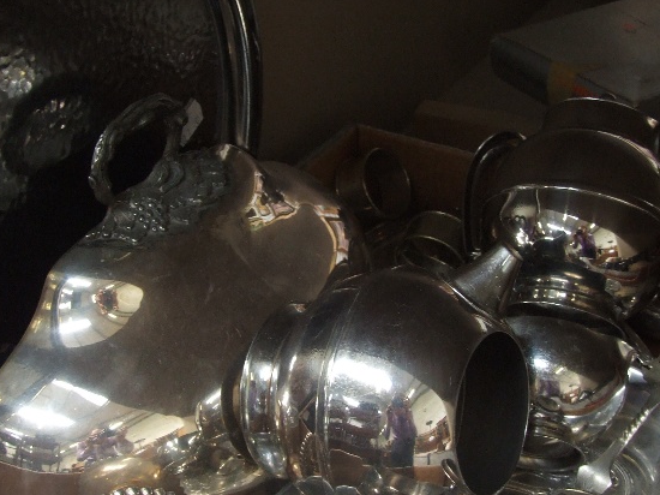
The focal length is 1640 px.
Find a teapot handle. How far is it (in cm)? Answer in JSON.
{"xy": [473, 180], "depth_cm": 122.2}
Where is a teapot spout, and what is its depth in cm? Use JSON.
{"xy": [489, 279], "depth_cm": 104.6}
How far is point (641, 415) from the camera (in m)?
1.112
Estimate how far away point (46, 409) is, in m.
0.992
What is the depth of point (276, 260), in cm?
110.1
